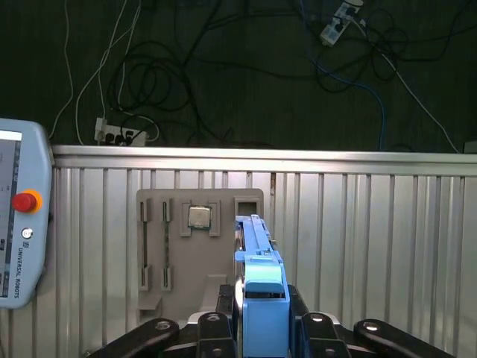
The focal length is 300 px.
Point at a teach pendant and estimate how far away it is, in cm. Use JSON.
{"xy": [19, 224], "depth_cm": 45.7}
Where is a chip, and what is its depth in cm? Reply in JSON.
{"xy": [197, 216], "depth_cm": 47.3}
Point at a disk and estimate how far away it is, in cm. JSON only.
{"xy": [261, 276], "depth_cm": 13.4}
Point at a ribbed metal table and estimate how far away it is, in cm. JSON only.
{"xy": [373, 224], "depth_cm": 49.5}
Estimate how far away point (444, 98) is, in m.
1.326
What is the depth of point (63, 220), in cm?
49.0
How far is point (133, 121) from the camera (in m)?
1.327
